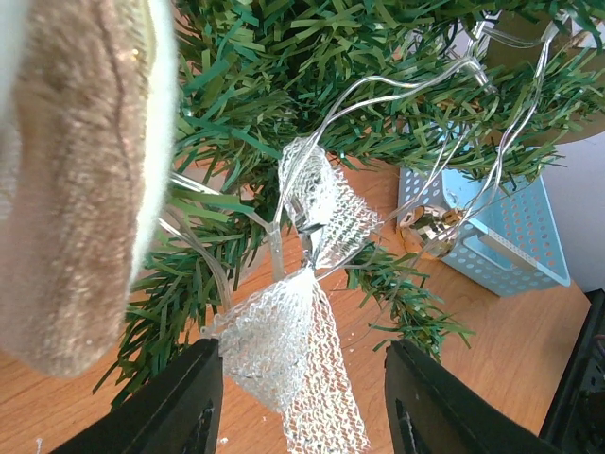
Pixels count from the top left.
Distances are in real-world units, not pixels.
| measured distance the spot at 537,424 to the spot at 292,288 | 0.450 m |
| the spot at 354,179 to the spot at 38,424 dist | 0.371 m |
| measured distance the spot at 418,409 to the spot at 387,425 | 0.271 m |
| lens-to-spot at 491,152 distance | 0.188 m |
